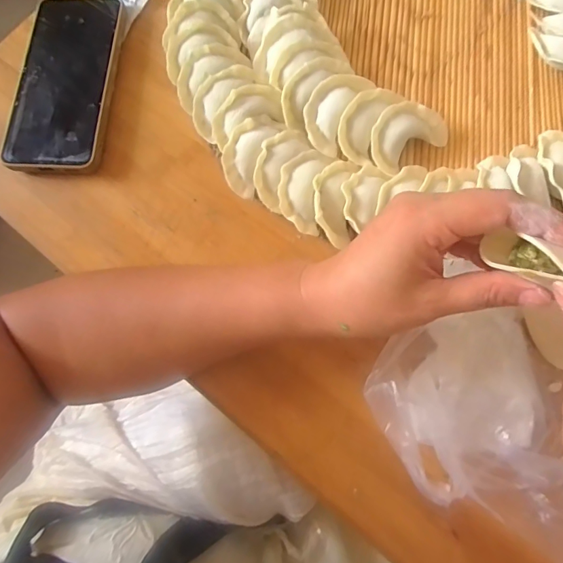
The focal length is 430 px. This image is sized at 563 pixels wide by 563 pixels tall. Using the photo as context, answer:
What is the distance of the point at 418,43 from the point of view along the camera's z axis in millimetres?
340

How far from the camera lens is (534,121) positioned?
323 millimetres

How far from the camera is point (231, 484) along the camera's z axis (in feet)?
1.27

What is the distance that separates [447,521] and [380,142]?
25.4 cm

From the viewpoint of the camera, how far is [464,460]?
291mm

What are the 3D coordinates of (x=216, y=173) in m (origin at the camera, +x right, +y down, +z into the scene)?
(-0.052, -0.087, 0.337)

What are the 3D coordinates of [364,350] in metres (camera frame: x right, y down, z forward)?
(0.058, 0.047, 0.316)

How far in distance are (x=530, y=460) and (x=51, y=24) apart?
0.49m

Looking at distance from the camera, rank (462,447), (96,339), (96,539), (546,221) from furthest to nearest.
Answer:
(96,539) → (462,447) → (96,339) → (546,221)

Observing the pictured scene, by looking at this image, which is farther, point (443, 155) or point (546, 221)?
point (443, 155)

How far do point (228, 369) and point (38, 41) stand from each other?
0.33m

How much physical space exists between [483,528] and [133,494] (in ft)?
0.95

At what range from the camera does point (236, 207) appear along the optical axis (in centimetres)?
33.3

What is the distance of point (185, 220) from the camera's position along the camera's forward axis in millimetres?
335

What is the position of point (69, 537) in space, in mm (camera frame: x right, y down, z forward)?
(-174, 206, 385)

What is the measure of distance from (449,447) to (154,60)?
1.233ft

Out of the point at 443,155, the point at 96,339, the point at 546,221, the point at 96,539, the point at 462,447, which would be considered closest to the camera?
the point at 546,221

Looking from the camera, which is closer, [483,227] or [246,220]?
[483,227]

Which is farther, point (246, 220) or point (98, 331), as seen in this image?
point (246, 220)

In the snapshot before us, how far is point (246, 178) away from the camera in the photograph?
1.048 ft

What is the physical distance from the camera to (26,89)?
0.35 metres

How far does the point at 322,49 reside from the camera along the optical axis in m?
0.32

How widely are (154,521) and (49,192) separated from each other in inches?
11.41
